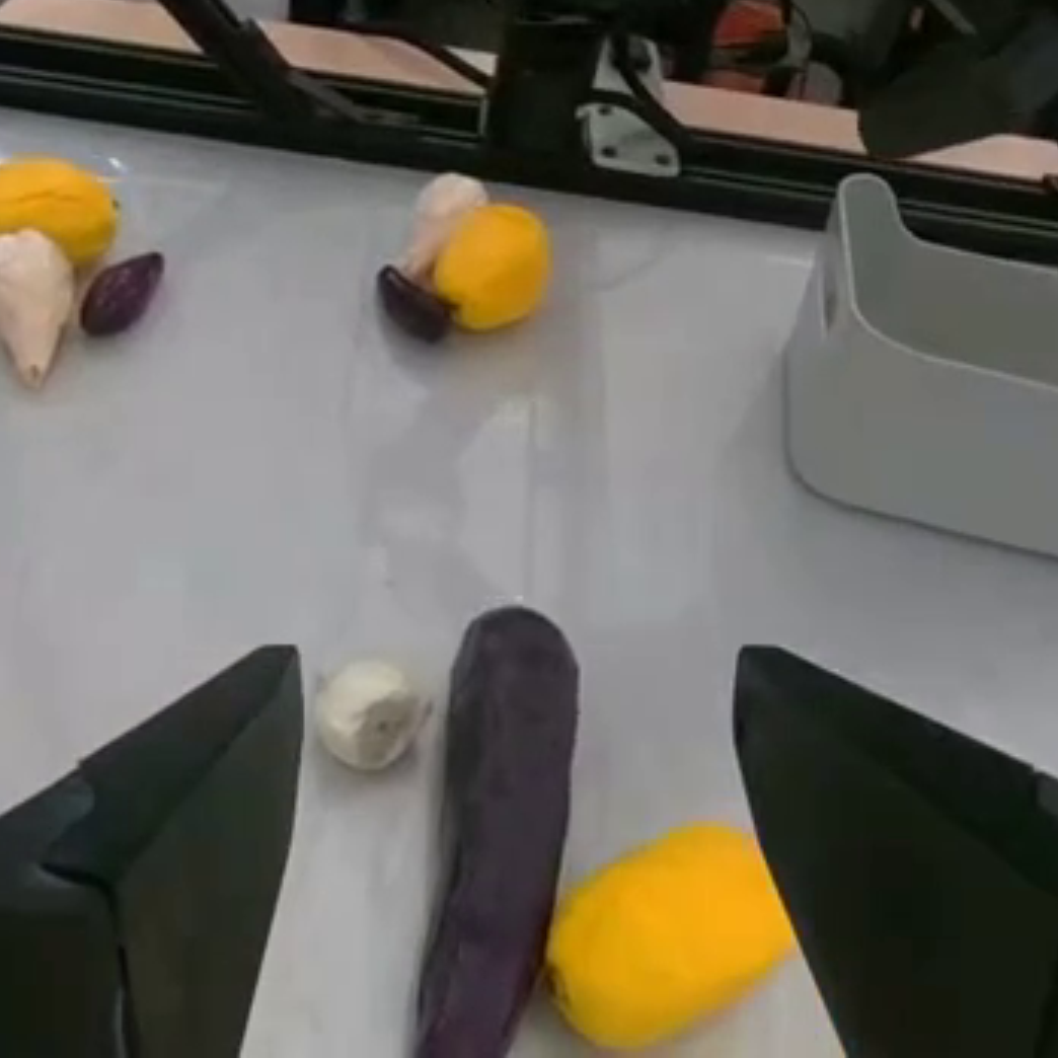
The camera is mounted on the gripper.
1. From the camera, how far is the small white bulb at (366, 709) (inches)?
11.1 in.
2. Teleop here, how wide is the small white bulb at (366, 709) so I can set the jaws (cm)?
3.3 cm.
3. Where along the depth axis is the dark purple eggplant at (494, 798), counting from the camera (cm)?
25.7 cm.
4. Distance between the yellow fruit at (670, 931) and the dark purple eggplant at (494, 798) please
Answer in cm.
5.3 cm.
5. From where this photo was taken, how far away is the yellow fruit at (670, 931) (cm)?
23.2 cm.
